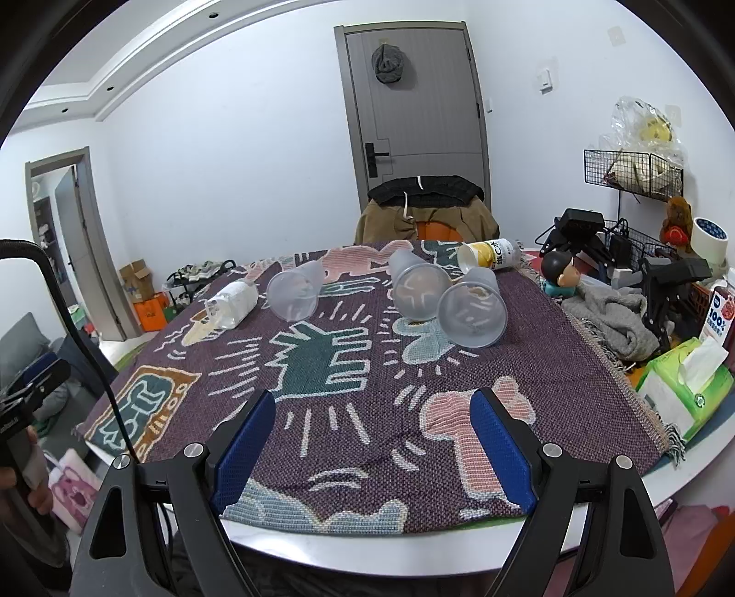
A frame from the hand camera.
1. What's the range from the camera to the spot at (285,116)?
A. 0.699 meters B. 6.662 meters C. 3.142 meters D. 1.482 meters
D
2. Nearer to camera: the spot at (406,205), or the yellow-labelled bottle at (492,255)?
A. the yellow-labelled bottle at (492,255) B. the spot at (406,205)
A
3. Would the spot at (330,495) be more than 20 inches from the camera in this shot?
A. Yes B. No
B
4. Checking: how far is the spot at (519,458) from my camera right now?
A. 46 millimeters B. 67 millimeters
B
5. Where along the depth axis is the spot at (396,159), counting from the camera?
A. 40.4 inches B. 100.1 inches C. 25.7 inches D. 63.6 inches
D
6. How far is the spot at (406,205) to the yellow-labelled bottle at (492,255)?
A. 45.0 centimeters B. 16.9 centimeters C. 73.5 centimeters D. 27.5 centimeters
C
